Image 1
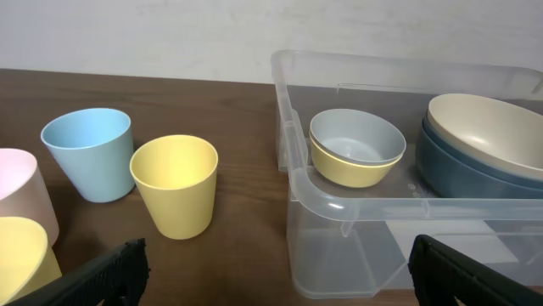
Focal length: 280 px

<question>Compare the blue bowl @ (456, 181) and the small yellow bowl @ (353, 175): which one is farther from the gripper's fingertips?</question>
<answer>the blue bowl</answer>
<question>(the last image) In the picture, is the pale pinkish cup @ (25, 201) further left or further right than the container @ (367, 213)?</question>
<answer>left</answer>
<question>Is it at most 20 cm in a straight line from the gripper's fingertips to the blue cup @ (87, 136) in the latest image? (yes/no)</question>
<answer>no</answer>
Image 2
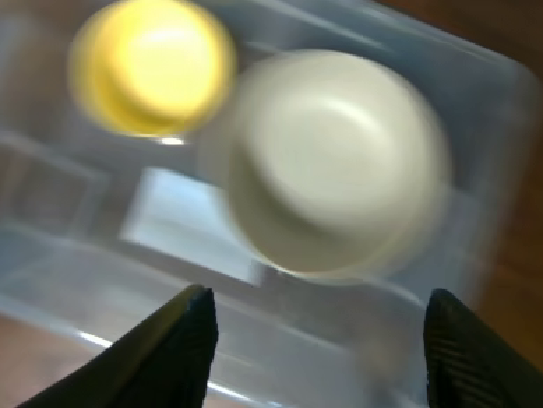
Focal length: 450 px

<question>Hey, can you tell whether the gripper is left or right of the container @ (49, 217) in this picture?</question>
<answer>right</answer>
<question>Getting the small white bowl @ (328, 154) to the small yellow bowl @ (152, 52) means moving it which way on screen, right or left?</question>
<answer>left</answer>
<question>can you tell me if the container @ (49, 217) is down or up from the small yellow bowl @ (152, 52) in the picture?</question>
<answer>down</answer>
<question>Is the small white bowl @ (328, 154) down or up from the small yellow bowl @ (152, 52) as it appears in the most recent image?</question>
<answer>down</answer>
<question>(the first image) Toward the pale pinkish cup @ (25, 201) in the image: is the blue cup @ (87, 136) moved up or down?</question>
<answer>down</answer>
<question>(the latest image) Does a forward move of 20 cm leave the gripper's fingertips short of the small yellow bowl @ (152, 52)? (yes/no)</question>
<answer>yes</answer>
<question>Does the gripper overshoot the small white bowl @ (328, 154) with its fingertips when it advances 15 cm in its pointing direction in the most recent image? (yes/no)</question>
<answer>no</answer>
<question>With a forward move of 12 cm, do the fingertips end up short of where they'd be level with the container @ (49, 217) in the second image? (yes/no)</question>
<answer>yes</answer>
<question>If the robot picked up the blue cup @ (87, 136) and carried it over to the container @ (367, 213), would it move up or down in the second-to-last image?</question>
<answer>down</answer>
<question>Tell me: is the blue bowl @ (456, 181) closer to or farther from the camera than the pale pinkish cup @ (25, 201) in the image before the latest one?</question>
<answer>farther</answer>
